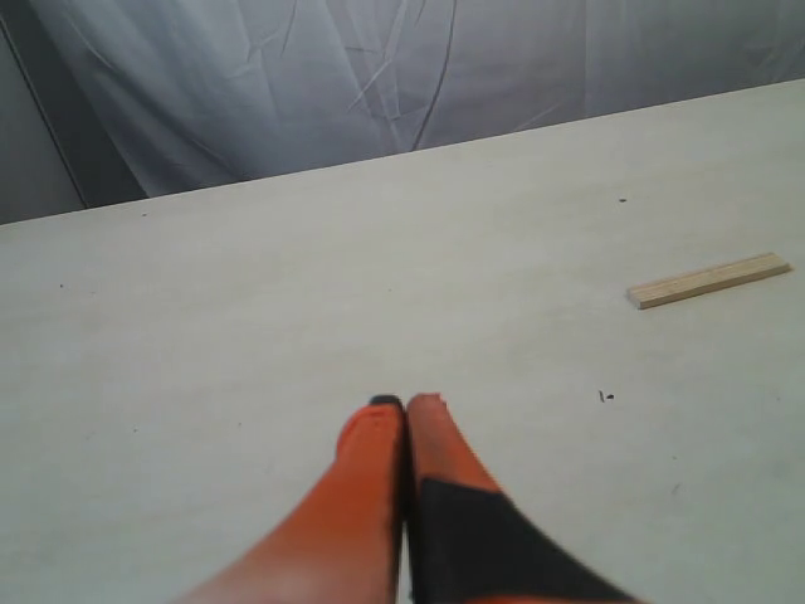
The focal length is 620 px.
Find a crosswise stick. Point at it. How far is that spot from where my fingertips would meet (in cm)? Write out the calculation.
Where the fingertips would meet: pixel (408, 439), depth ≈ 12.0 cm
Crosswise stick: pixel (708, 279), depth ≈ 42.1 cm
Ahead = object depth − fingertip depth = 42.1 − 12.0 = 30.1 cm
Right of the fingertips ≈ 20.6 cm
Down from the fingertips ≈ -2.8 cm
Distance = √(ahead² + right² + down²) = √(30.1² + 20.6² + (-2.8)²) = 36.6 cm
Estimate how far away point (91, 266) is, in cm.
55.6
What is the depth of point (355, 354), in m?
0.411
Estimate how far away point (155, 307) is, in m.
0.488
